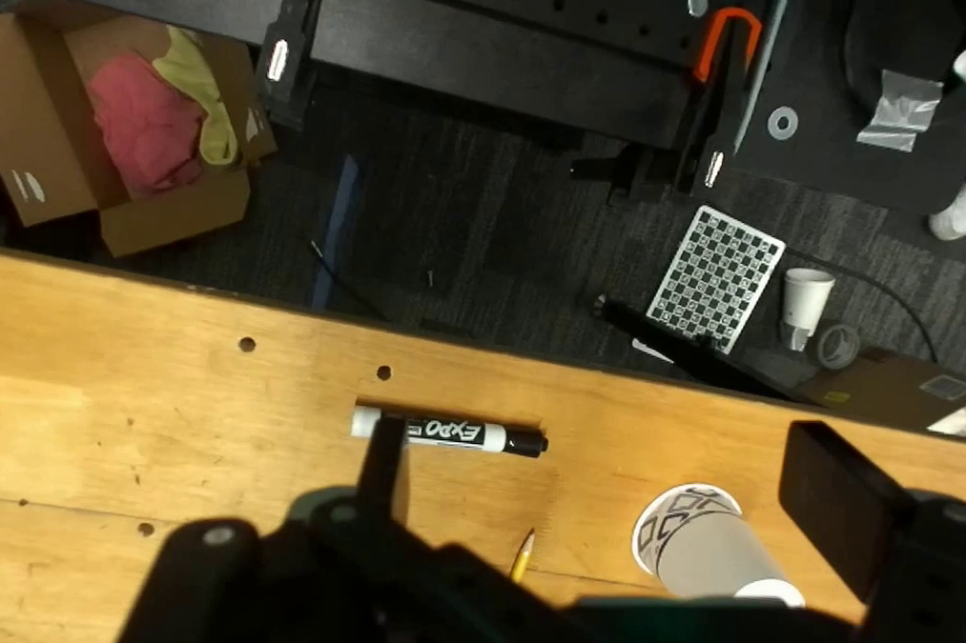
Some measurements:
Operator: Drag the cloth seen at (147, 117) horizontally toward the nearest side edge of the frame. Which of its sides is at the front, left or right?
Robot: left
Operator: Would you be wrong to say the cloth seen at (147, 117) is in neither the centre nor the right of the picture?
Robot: no
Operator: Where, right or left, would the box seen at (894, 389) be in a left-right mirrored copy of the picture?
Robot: left
